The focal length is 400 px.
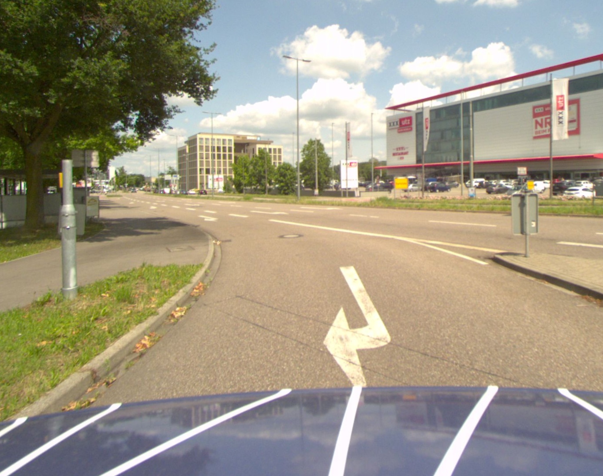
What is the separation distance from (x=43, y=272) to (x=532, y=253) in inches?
398

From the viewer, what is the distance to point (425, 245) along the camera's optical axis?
10305mm

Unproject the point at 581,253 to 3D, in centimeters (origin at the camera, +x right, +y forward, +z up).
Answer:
(608, 803, -36)

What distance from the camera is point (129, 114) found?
52.2ft

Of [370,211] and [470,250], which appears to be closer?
[470,250]

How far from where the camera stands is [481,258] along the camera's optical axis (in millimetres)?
8302

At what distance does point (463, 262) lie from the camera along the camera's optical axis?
798 centimetres

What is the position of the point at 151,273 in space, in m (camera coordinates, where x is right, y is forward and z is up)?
(-2.67, 8.02, -0.61)

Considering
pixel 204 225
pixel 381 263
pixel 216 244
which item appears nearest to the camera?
pixel 381 263

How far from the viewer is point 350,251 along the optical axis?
32.7 feet

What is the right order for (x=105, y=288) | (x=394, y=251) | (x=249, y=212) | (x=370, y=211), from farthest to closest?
1. (x=249, y=212)
2. (x=370, y=211)
3. (x=394, y=251)
4. (x=105, y=288)

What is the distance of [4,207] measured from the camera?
60.7ft

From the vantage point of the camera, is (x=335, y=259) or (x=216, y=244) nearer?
(x=335, y=259)

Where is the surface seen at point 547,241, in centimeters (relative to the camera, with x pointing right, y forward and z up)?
(628, 949, -13)

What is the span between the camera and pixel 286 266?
873 cm

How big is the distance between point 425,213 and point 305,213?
6.72 m

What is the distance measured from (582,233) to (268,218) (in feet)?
46.8

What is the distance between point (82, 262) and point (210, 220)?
1210cm

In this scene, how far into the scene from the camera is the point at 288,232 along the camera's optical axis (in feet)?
48.3

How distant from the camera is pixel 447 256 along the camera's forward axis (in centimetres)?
869

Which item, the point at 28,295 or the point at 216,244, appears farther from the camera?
the point at 216,244

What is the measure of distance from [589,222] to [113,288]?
13.6 meters

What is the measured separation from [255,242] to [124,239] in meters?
4.09
